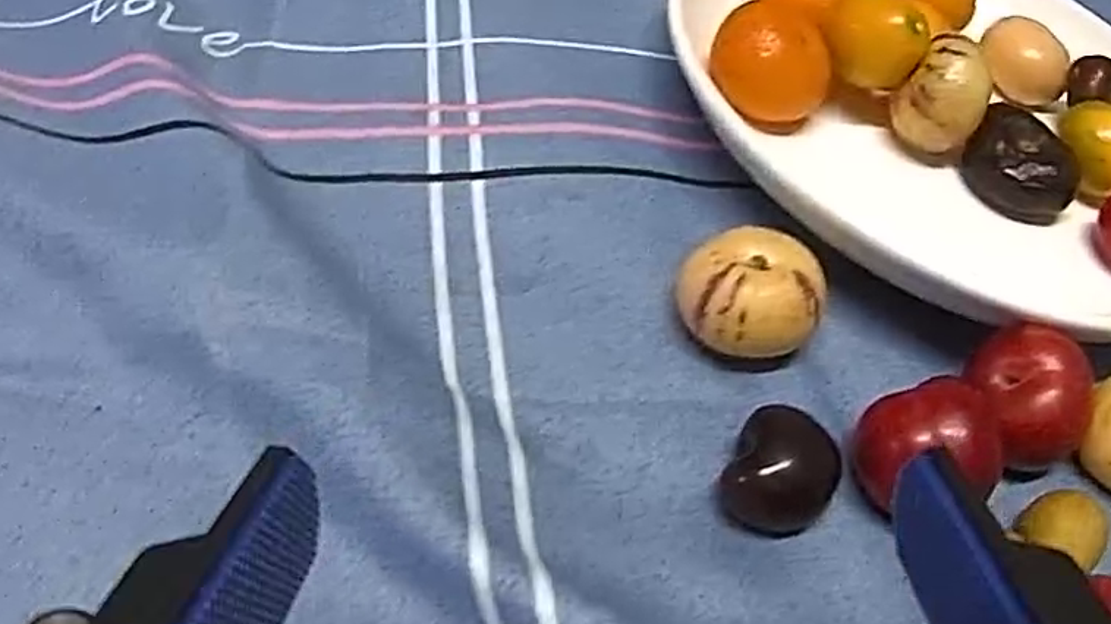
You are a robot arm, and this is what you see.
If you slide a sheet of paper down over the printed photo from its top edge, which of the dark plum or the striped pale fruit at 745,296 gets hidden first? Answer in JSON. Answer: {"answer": "the striped pale fruit"}
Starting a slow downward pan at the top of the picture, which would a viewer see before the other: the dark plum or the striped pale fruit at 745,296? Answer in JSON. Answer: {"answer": "the striped pale fruit"}
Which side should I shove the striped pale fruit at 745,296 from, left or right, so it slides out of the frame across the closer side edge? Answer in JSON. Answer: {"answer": "left"}
